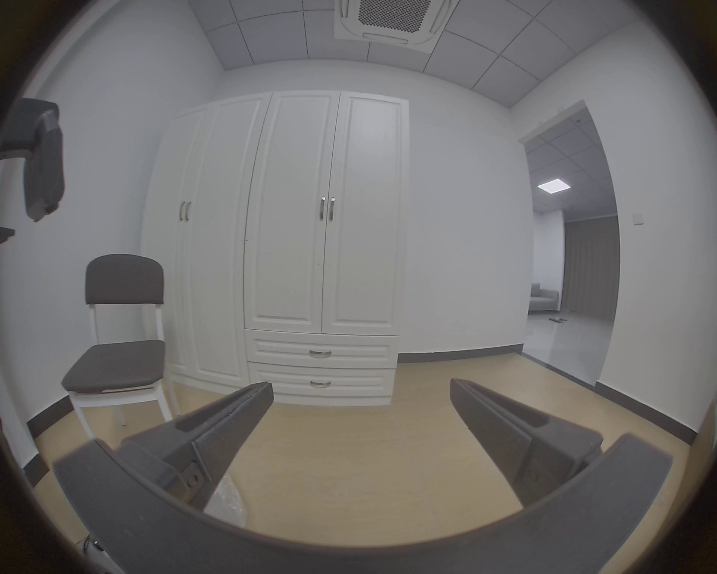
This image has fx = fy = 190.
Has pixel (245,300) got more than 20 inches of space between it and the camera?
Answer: yes
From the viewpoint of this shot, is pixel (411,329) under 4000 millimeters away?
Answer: yes
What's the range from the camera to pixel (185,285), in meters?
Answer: In this image, the depth of pixel (185,285) is roughly 0.838 meters.
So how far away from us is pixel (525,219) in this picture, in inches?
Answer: Pixel (525,219) has a depth from the camera of 62.3 inches.
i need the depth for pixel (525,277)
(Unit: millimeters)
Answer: From the lens, pixel (525,277) is about 1646 millimeters away.
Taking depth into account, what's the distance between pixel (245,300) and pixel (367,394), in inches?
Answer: A straight line from pixel (245,300) to pixel (367,394) would be 32.2 inches long.
